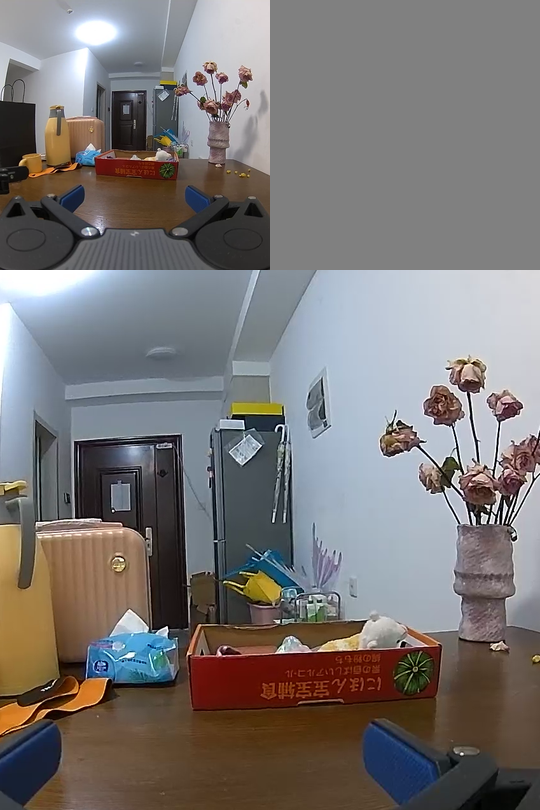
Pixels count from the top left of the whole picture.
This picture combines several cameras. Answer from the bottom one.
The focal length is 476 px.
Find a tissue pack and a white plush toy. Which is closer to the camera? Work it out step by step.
Tissue pack: at (131, 659), depth ~ 67.8 cm
White plush toy: at (384, 630), depth ~ 60.8 cm
Compare the depths: 60.8 < 67.8
Closer: white plush toy
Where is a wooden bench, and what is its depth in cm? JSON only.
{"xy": [248, 767], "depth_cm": 42.1}
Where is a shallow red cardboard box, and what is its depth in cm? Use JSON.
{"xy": [313, 682], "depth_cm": 56.5}
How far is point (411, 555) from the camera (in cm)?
159.5
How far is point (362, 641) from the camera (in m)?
0.631
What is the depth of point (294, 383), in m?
2.958
